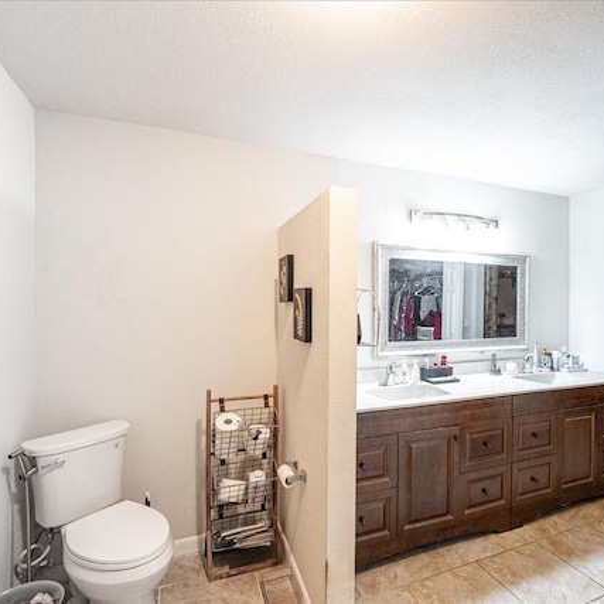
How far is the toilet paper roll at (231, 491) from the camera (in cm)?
227.5
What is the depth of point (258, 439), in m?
2.35
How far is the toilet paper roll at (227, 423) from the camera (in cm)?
224.4
